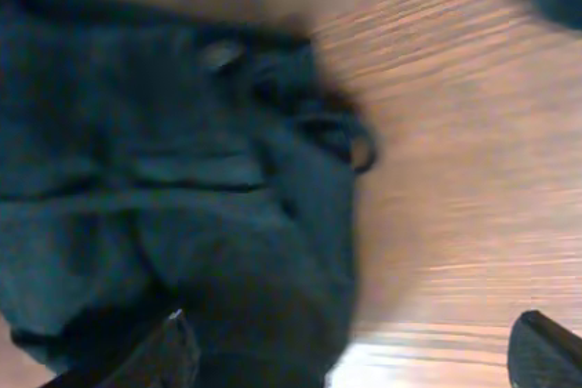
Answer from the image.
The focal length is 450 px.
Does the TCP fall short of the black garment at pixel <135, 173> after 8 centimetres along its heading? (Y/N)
Y
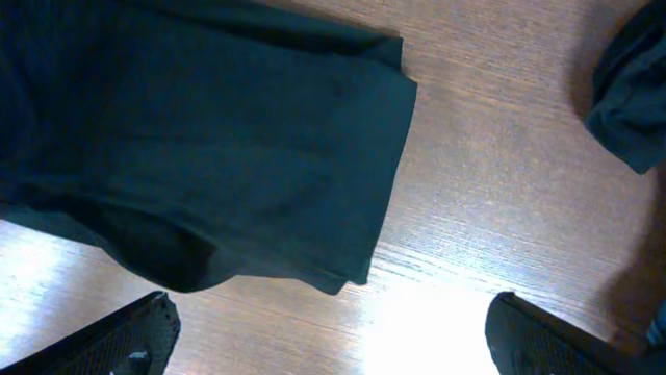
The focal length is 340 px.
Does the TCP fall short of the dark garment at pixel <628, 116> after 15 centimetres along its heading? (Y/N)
Y
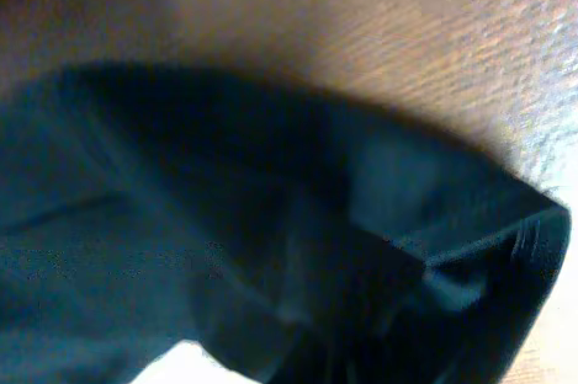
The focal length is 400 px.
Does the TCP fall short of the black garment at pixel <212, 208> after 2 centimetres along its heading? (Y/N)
Y
